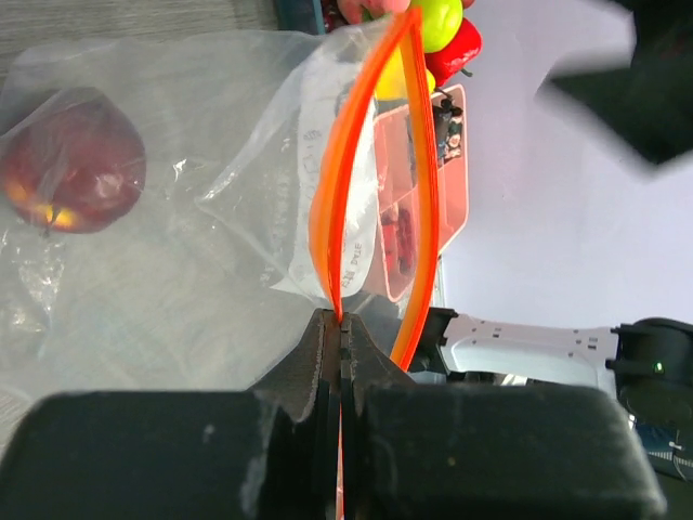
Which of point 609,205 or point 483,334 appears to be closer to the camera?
point 483,334

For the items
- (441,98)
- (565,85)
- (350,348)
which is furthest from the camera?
(441,98)

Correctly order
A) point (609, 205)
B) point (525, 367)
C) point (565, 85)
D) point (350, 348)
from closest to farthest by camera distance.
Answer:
point (350, 348)
point (565, 85)
point (525, 367)
point (609, 205)

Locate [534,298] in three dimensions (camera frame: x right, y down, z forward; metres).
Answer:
(0.364, 0.070, 0.825)

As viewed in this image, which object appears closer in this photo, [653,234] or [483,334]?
[483,334]

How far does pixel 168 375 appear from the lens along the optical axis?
1.231ft

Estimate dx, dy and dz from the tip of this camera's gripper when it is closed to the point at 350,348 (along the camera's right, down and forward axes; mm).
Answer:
(4, 2, -47)

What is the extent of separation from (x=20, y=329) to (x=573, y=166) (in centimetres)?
72.9

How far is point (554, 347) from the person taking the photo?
473 millimetres

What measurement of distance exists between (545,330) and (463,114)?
368 millimetres

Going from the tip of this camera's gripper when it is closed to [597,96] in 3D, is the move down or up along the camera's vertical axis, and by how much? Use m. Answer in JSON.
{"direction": "up", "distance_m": 0.096}

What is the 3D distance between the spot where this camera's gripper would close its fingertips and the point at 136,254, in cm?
25.6

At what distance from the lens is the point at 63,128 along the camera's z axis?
28.3 centimetres

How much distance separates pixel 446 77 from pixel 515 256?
1.343 ft

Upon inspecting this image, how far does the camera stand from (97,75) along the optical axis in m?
0.299

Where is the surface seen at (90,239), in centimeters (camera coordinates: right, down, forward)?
(-18.9, -1.6, 30.9)

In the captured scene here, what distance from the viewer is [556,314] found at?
0.814 meters

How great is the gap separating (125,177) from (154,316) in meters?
0.118

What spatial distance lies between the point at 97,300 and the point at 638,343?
1.649 feet

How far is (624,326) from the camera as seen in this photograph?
45.3cm

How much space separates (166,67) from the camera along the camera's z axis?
0.343 meters

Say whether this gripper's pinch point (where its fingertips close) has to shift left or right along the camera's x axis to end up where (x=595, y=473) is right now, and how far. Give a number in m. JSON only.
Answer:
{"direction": "right", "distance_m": 0.021}

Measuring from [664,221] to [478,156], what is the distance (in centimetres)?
30.2

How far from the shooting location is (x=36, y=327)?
287 millimetres

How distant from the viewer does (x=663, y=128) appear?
20.6 centimetres

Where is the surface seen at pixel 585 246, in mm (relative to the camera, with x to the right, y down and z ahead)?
(409, -27, 727)

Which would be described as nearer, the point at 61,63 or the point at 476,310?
the point at 61,63
